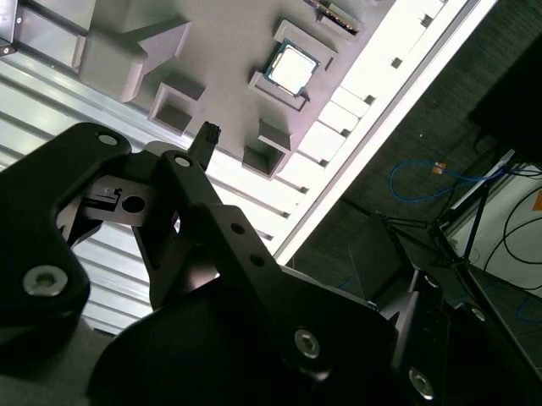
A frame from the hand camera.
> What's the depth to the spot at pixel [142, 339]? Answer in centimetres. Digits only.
6.1
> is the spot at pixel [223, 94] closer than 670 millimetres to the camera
Yes
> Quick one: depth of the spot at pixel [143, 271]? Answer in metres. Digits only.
0.459
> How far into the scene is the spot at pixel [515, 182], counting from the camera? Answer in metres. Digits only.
1.189
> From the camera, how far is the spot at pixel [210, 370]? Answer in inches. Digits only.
2.4
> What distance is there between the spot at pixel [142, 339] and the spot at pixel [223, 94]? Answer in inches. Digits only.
11.4
